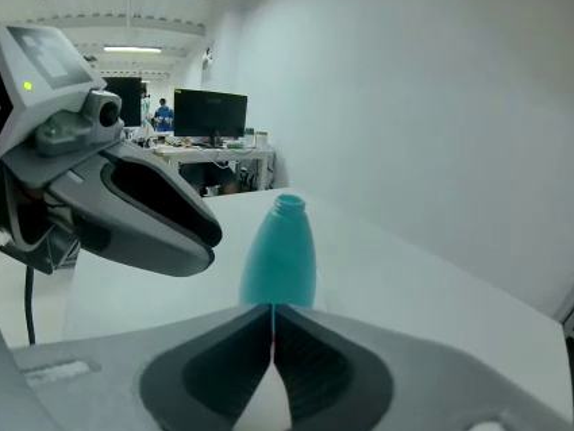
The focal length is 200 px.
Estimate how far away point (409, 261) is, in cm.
34.8
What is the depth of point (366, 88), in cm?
109.3
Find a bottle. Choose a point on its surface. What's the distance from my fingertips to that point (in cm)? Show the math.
Where the fingertips would meet: at (262, 298), depth ≈ 10.7 cm
Bottle: at (280, 254), depth ≈ 15.6 cm
Ahead = object depth − fingertip depth = 15.6 − 10.7 = 4.9 cm
Right of the fingertips ≈ 1.1 cm
Down from the fingertips ≈ -1.3 cm
Straight-line distance = √(ahead² + right² + down²) = √(4.9² + 1.1² + (-1.3)²) = 5.2 cm
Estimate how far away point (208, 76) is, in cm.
256.9
